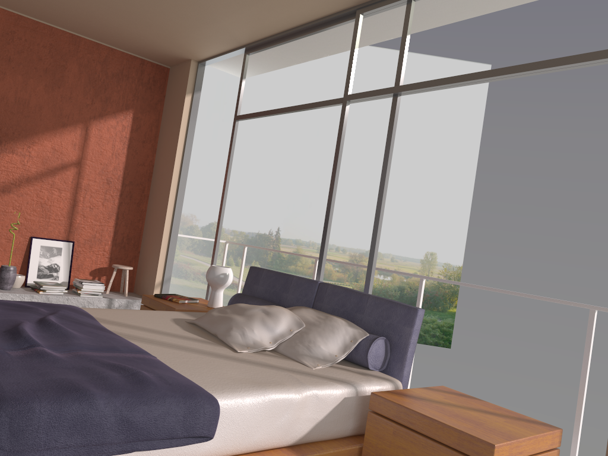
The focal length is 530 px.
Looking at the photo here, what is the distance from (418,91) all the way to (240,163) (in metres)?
19.9

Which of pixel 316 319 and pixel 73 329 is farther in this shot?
pixel 316 319

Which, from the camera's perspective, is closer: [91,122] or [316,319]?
[316,319]

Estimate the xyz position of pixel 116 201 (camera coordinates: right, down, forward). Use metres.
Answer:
(-2.28, -0.32, 6.38)

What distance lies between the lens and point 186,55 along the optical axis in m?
6.14

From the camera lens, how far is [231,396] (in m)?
2.08

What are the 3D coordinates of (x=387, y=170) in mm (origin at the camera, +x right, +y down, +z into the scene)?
(606, -420, 3825)

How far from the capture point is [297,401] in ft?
7.41

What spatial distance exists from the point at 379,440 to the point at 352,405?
0.20 m

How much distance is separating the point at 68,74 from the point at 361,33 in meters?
3.38

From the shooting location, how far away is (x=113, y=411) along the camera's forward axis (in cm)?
172

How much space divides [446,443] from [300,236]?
21.0 m

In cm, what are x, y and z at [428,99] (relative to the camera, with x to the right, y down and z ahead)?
(552, -570, 2335)

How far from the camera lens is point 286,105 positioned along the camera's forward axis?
2329cm

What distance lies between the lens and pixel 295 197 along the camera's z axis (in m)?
23.2

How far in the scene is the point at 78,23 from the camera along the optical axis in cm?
563

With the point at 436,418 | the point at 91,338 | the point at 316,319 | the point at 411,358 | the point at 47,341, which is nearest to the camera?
the point at 436,418

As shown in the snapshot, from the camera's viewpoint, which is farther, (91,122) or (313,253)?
(313,253)

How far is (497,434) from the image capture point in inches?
81.3

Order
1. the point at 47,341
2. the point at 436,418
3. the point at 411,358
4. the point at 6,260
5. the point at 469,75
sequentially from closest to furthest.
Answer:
the point at 436,418 < the point at 47,341 < the point at 411,358 < the point at 469,75 < the point at 6,260

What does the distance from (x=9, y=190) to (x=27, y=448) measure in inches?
190

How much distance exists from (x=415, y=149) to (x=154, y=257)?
1868 cm

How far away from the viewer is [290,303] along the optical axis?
12.1 ft
